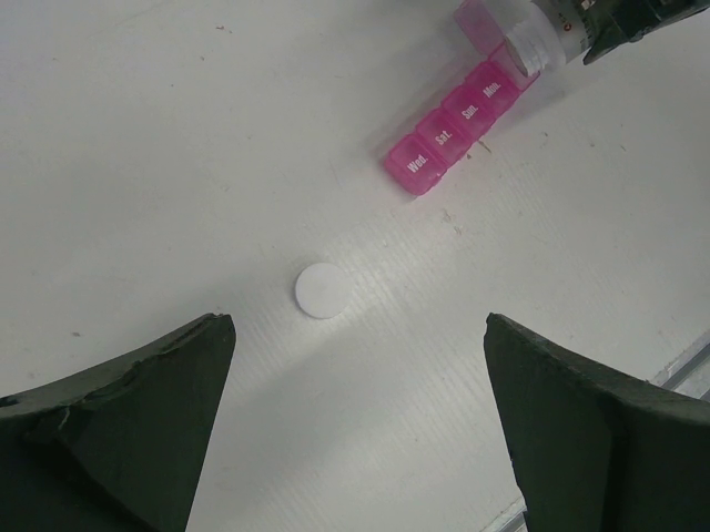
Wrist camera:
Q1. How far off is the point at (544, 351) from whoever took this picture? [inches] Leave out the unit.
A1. 4.1

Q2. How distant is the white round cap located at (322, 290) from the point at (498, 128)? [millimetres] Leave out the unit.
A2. 193

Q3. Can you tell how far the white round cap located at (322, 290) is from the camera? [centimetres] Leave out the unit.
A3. 30.6

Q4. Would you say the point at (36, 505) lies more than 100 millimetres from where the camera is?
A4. No

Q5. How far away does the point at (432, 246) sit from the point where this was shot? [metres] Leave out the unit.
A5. 0.326

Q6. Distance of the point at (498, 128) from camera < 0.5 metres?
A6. Yes

